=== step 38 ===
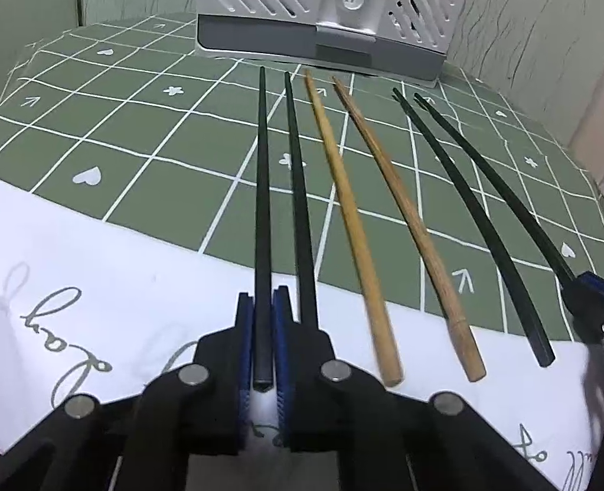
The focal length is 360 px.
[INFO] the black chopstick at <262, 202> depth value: 17.0 centimetres
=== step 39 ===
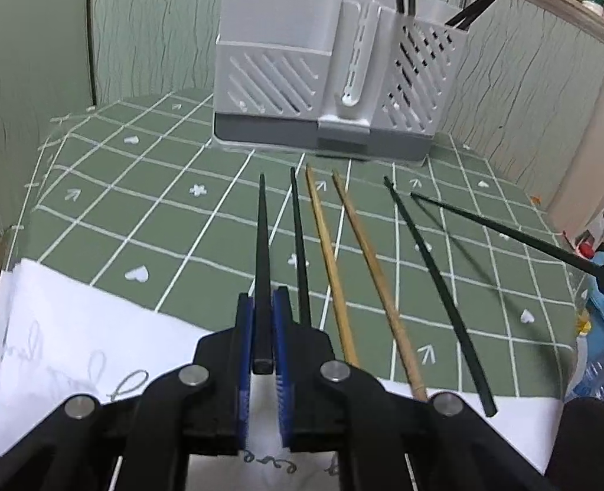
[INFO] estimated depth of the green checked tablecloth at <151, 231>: 24.7 centimetres
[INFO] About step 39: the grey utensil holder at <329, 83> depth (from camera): 31.8 centimetres
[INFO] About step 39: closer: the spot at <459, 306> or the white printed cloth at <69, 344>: the white printed cloth at <69, 344>
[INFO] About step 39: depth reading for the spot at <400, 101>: 33.5 centimetres
